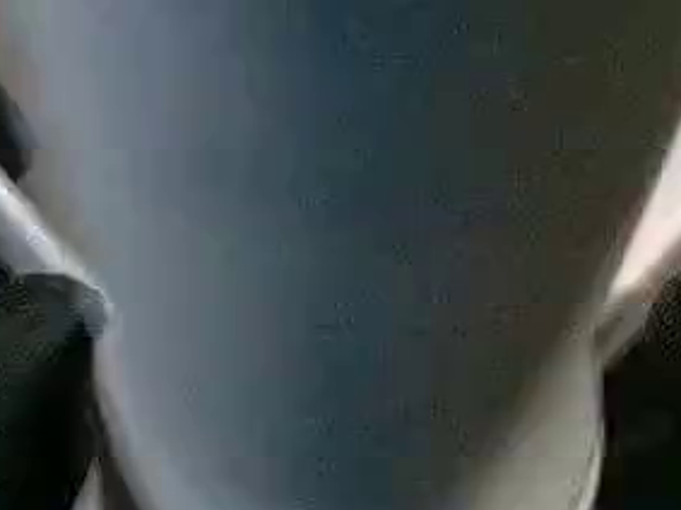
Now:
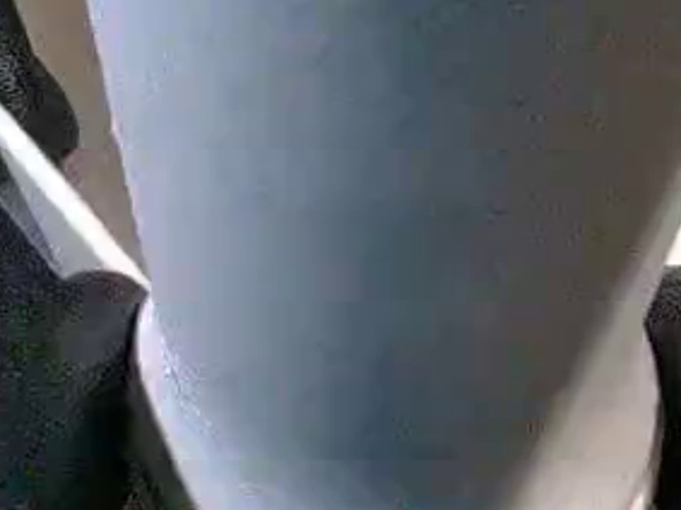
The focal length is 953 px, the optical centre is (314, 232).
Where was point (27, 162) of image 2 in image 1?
out of view
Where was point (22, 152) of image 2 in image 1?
out of view
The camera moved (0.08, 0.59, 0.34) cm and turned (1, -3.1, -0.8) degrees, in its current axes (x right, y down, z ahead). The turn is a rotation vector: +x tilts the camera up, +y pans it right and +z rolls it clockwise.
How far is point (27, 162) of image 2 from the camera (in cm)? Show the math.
Same point in image 1: out of view, so can't triangulate
Depth by eye: about 15.8 cm
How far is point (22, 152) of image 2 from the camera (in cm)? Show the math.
Same point in image 1: out of view, so can't triangulate
Depth by eye: about 15.8 cm
